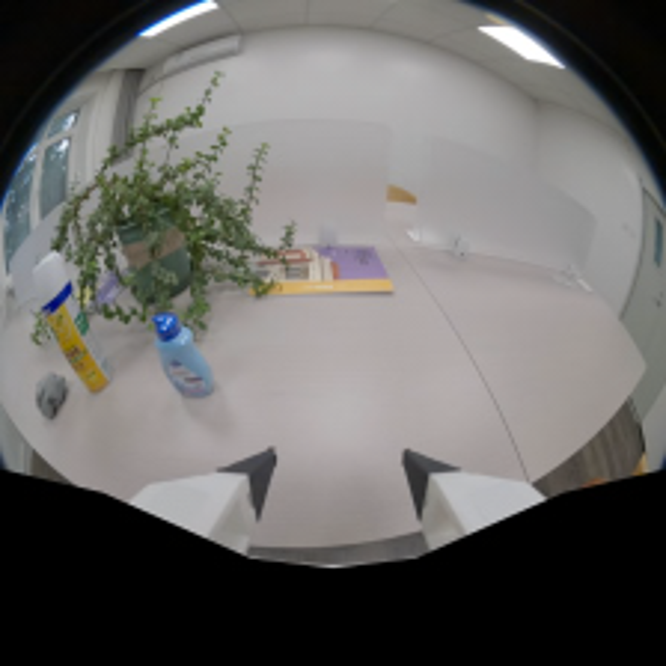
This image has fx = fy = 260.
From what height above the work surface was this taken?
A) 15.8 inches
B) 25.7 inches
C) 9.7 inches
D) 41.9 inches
C
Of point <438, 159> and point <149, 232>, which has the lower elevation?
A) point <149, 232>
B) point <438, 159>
A
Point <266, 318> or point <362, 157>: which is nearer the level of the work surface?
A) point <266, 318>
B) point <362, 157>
A
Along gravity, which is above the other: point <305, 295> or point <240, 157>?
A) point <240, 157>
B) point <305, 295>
A
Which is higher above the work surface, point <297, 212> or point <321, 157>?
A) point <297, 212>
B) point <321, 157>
B
